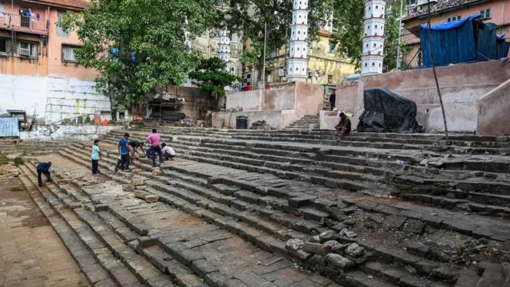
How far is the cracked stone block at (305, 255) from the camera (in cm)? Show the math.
Endpoints: (296, 251), (310, 258)
Physical span ≈ 19.4 cm
Span in the image = √((310 - 296)² + (258 - 251)²) = 16 px
Focal length ≈ 340 px
Depth = focal length · physical span / span in the image = 340 · 19.4 / 16 = 412.2 cm
